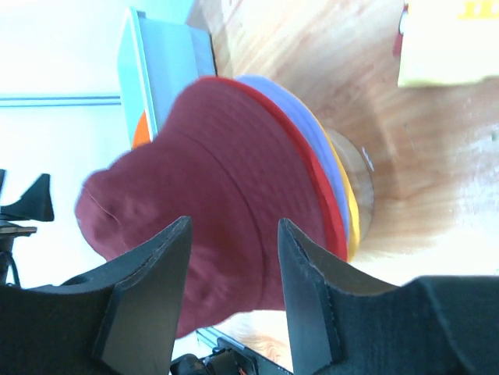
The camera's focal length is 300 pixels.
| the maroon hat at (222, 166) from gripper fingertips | 3 inches. |
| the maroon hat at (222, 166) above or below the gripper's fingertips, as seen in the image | Above. |
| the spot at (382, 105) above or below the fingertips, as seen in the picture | Above. |
